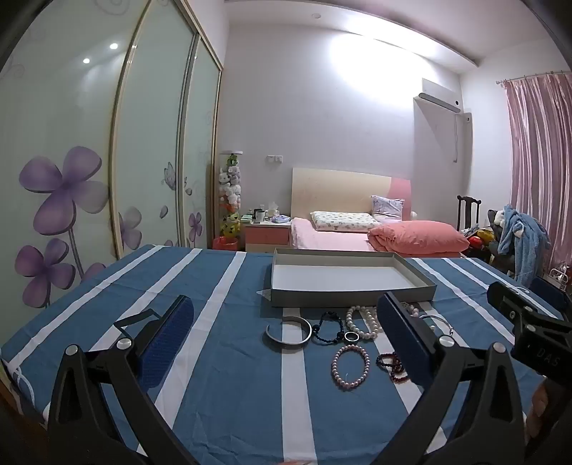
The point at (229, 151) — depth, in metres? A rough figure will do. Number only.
2.20
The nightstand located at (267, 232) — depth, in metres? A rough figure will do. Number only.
2.20
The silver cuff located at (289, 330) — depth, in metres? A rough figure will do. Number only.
0.30
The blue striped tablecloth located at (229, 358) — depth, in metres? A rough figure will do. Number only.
0.23
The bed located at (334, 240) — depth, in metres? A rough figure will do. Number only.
1.79
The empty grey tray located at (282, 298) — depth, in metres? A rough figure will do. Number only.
0.35
